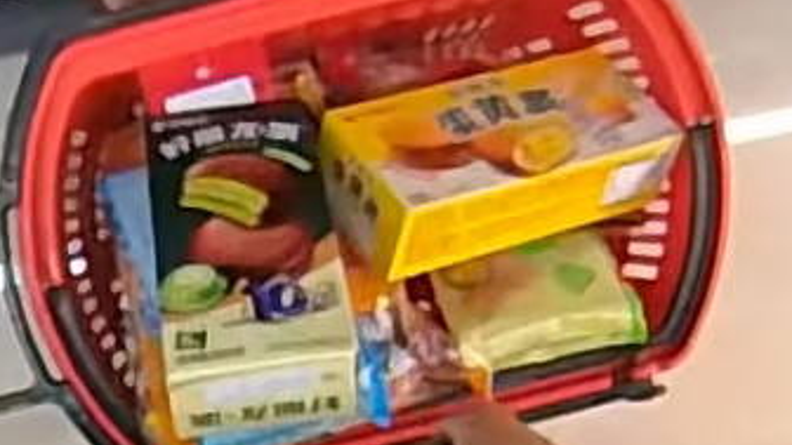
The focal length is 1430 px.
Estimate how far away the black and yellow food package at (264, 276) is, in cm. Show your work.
Edges: (226, 106), (270, 438)
Real span ≈ 20.9 cm
Apparent span = √((270 - 226)² + (438 - 106)²) = 335 px
Distance from the camera = focal length · real span / apparent span = 1430 · 20.9 / 335 = 89.2 cm
